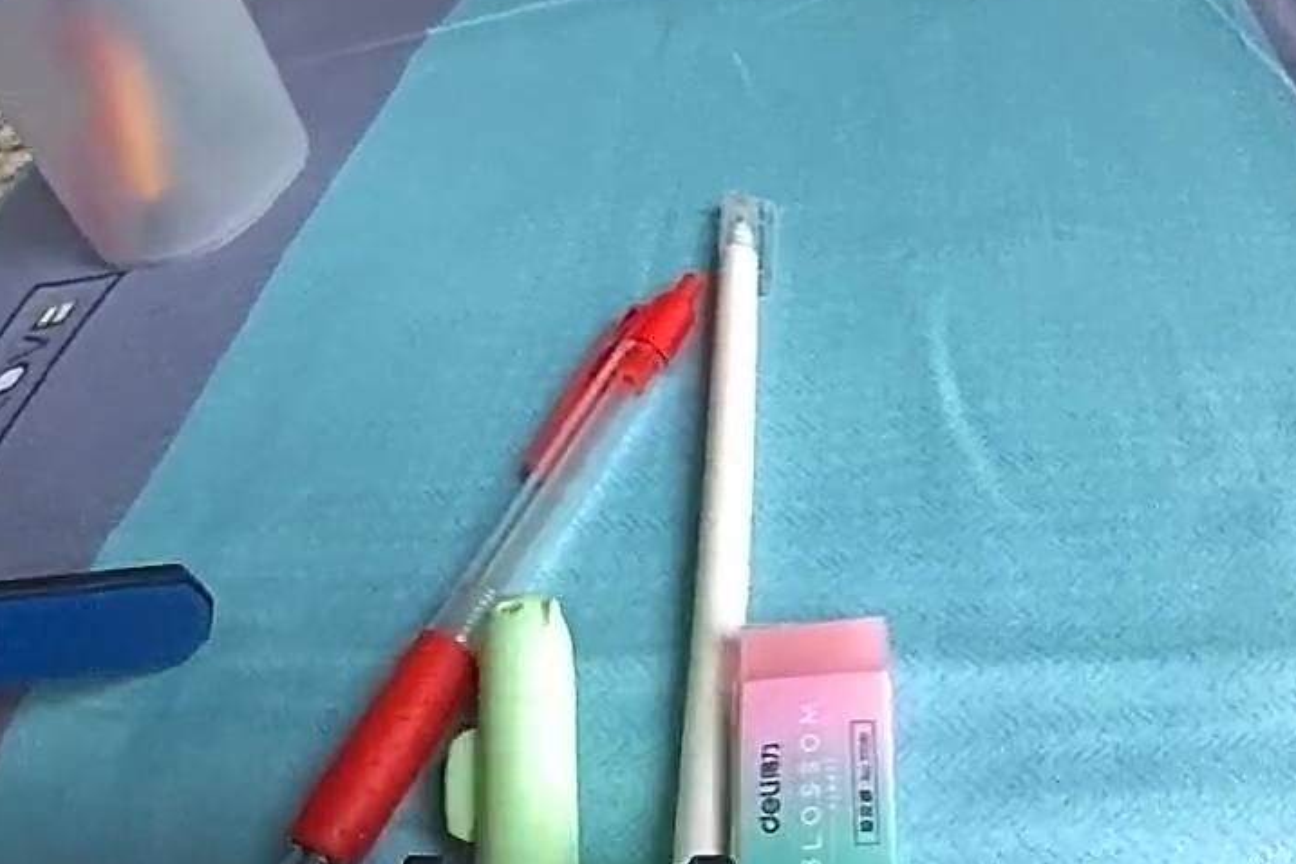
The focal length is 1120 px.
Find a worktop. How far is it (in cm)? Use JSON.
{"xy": [1202, 380], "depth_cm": 16.0}
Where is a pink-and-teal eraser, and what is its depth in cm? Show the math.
Location: (814, 796)
Edge pixels: (734, 801), (895, 800)
Apparent size = sqrt((895 - 734)^2 + (801 - 800)^2) = 161 px
Real size: about 1.9 cm
Distance = focal length * real size / apparent size = 1120 * 1.9 / 161 = 13.2 cm
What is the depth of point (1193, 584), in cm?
13.9
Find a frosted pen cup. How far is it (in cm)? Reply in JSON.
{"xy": [118, 91], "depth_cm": 24.6}
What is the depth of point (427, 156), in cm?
27.8
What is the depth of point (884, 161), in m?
0.219
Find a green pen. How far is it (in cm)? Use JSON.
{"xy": [528, 814], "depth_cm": 14.0}
